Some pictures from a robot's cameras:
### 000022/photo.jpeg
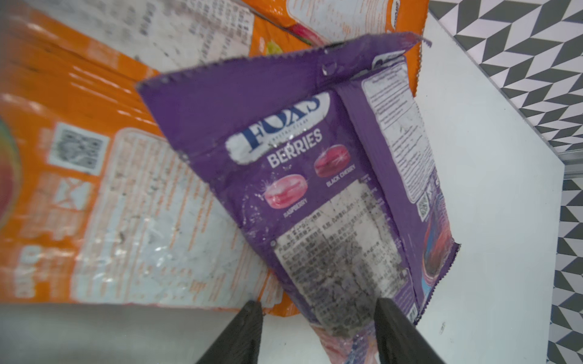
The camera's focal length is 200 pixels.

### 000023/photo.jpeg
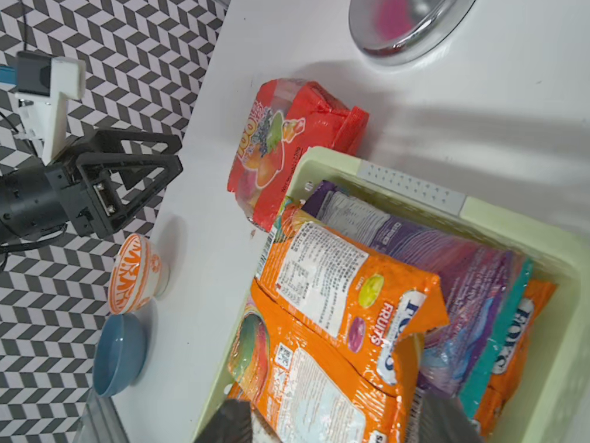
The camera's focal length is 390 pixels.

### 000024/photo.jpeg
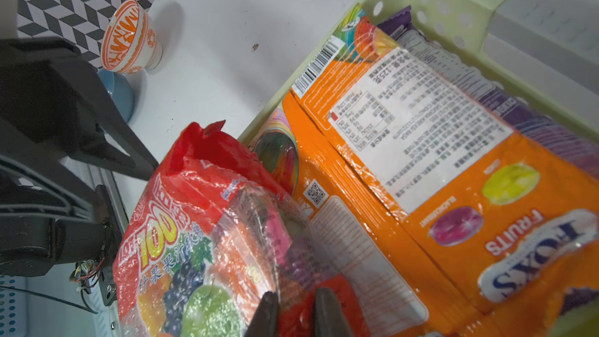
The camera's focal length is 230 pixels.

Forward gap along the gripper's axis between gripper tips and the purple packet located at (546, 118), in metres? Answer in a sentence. The purple packet located at (546, 118) is 0.04m ahead.
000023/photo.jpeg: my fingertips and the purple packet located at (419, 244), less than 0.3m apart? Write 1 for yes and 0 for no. 1
